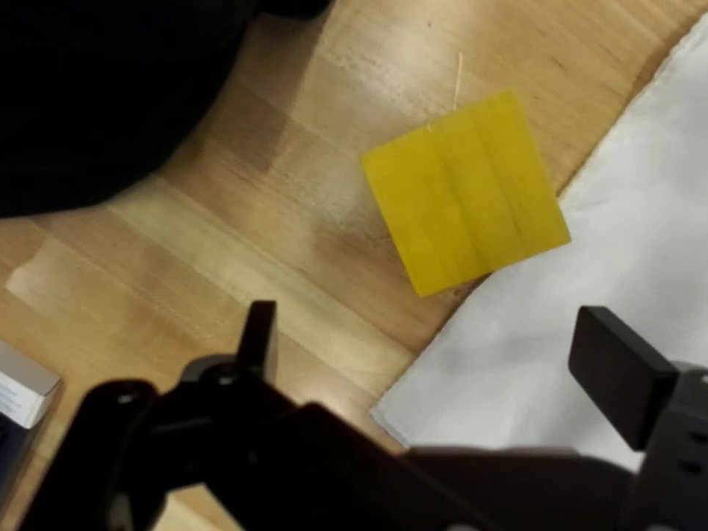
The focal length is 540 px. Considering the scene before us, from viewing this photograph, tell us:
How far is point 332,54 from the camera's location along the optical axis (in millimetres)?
211

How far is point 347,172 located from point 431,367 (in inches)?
3.54

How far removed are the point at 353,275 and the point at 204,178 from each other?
0.076m

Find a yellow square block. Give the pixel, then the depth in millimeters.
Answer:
(466,192), 167 millimeters

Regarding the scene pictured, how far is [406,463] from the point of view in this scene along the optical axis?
0.085 m

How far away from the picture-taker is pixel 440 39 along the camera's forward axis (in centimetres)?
20.6

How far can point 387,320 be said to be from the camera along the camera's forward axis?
0.761ft

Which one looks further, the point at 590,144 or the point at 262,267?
the point at 262,267

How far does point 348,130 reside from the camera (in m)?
0.217

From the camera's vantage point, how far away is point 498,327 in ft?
0.739

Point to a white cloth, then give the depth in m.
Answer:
(683, 221), 0.207 m

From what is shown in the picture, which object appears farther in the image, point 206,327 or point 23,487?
point 23,487

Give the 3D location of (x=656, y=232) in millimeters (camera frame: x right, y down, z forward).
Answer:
(114, -12, 209)

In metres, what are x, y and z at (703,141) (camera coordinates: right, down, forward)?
(0.125, -0.044, 0.201)

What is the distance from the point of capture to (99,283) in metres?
0.244

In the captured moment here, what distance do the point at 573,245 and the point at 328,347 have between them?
0.356 feet

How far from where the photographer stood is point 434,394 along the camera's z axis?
0.771ft

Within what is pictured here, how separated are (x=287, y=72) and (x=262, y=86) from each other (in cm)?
1.2
